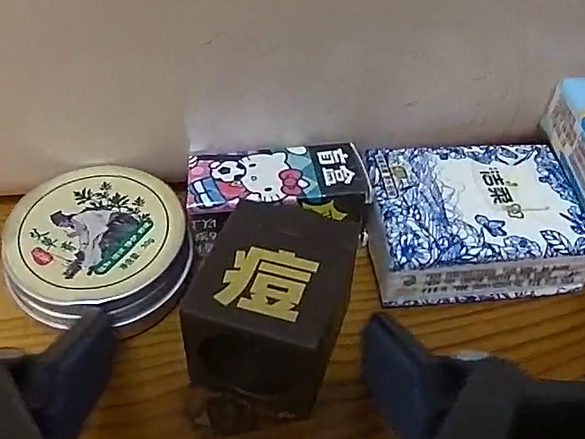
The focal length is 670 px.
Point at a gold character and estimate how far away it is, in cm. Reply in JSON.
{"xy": [267, 309], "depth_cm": 14.5}
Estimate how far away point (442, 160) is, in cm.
19.8
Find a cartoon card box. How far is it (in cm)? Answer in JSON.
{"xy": [280, 177], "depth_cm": 19.2}
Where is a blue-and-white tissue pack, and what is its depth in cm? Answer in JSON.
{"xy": [481, 220], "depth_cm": 17.7}
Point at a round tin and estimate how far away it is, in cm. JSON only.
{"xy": [97, 242], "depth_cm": 17.8}
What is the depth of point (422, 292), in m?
0.18
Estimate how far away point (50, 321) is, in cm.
17.0
